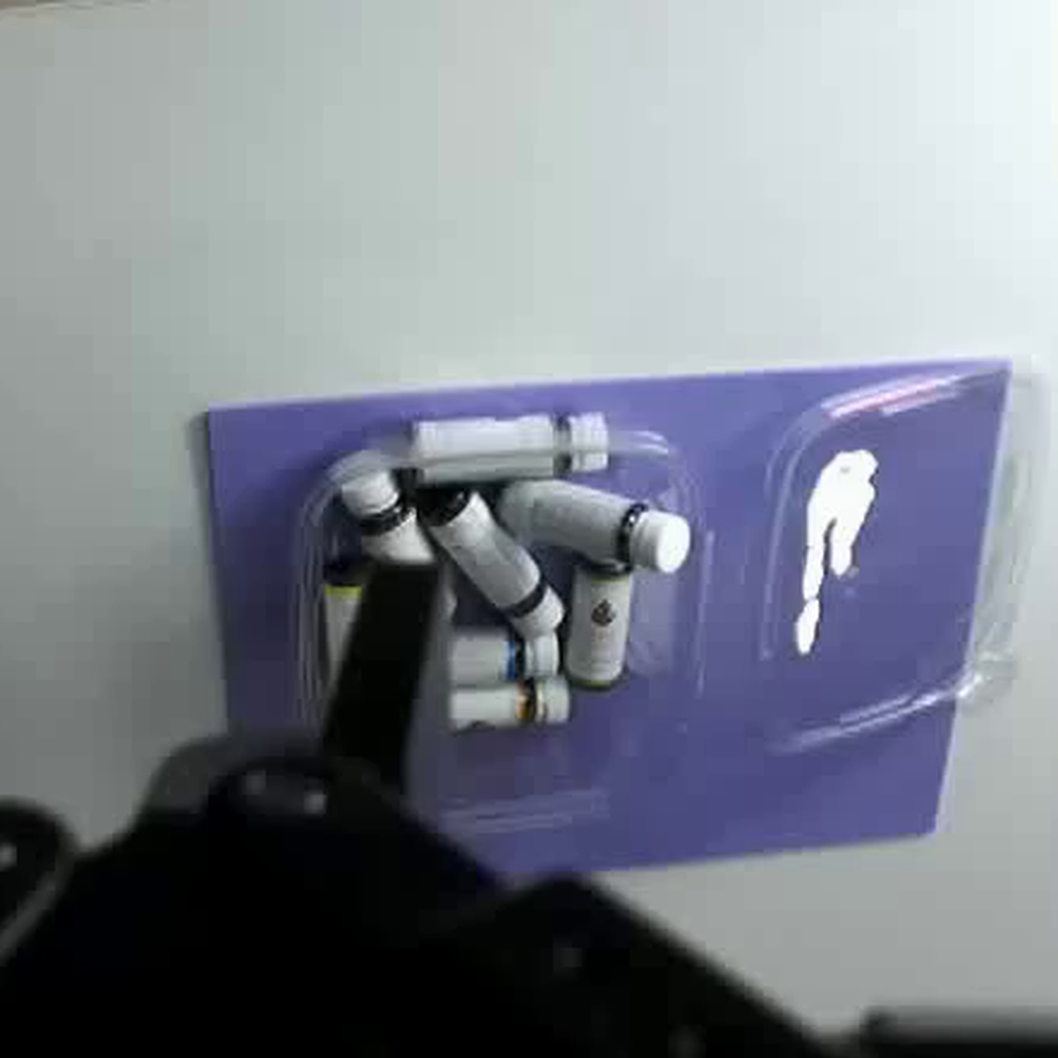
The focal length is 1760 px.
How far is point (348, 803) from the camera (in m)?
0.115
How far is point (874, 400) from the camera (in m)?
0.715
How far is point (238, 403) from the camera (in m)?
0.659
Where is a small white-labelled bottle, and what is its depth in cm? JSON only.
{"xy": [597, 582], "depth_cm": 70.6}
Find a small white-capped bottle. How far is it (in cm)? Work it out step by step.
Pixel: (544, 446)
Endpoints: (409, 453), (608, 444)
Size in pixels = sqrt((608 - 409)^2 + (453 - 444)^2) = 199 px
Real size ≈ 7.6 cm
Depth = focal length * real size / size in pixels = 1760 * 7.6 / 199 = 67.2 cm
